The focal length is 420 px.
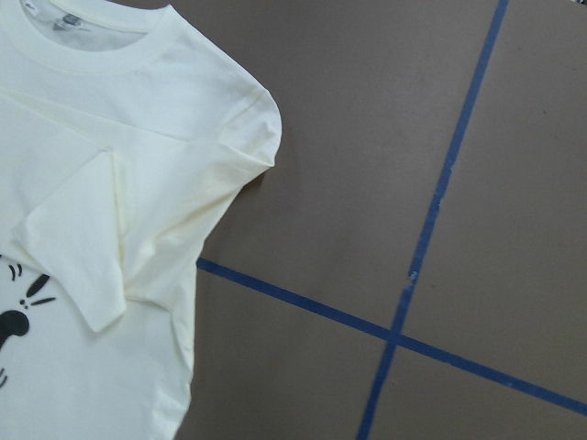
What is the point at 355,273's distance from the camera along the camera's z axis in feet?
1.290

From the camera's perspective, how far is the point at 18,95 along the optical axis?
16.09 inches

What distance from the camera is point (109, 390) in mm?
366

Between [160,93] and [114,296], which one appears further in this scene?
[160,93]

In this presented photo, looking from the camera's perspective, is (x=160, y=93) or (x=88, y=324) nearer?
(x=88, y=324)

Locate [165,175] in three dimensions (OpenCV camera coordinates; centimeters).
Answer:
(-12.2, -4.1, 40.2)

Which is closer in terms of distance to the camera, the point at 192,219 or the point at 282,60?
the point at 192,219

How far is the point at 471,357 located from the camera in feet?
1.262

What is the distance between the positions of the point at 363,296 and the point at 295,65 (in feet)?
0.779

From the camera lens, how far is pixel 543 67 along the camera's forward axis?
0.437m

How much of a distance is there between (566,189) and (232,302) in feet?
1.121

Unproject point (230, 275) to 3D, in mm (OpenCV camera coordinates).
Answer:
(-59, 52, 389)

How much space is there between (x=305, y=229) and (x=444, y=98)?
194 millimetres

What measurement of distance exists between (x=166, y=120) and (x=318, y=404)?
299 millimetres

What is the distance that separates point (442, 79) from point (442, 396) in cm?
30.6

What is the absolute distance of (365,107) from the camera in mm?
422

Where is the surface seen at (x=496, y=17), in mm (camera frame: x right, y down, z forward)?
(212, -211, 445)

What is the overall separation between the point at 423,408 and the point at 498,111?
0.296 meters

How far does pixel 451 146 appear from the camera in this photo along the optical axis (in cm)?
41.9

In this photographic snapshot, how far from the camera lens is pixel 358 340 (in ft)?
1.257

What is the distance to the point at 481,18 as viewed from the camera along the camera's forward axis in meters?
0.444
